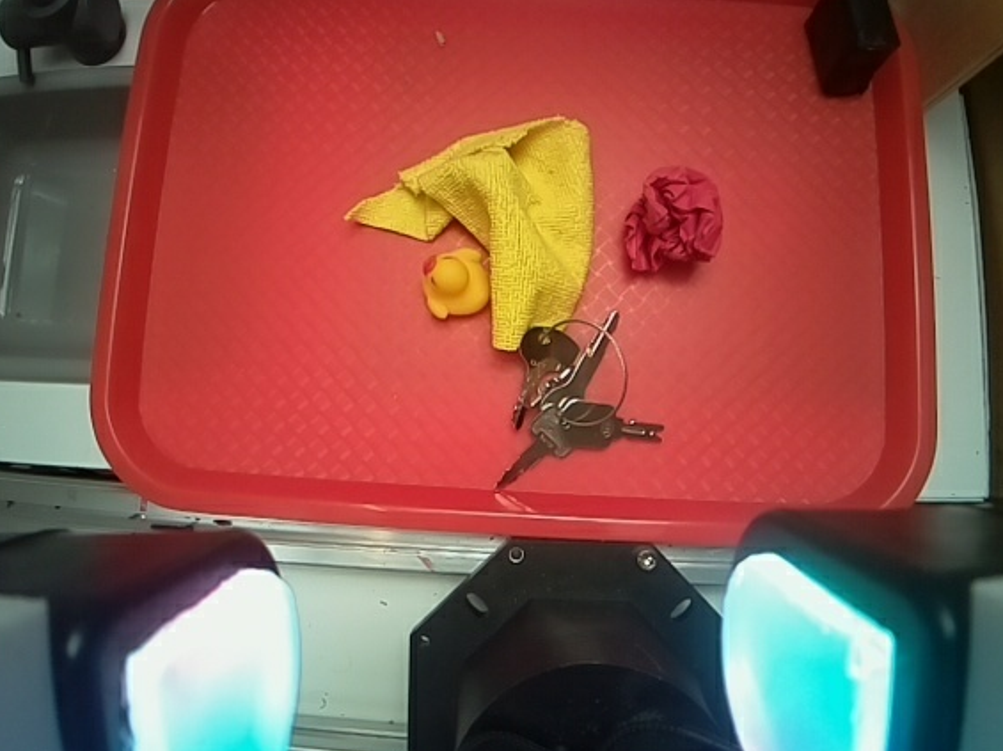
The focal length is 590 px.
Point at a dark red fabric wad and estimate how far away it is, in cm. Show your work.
Position in the image: (671, 219)
Edges: (623, 228), (721, 208)
Span in the image = √((721 − 623)² + (228 − 208)²) = 100 px
True span ≈ 4.5 cm
Distance from the camera = focal length × true span / span in the image = 590 × 4.5 / 100 = 26.6 cm
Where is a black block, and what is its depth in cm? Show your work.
Position in the image: (849, 27)
Edges: (809, 41), (891, 20)
Span in the image = √((891 − 809)² + (41 − 20)²) = 85 px
True span ≈ 4.1 cm
Distance from the camera = focal length × true span / span in the image = 590 × 4.1 / 85 = 28.5 cm
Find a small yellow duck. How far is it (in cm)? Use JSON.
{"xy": [457, 283], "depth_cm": 27.1}
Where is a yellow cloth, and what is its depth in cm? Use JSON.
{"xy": [521, 224], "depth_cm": 25.7}
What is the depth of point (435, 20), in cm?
31.0
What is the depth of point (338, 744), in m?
0.28
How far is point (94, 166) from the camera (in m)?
0.31
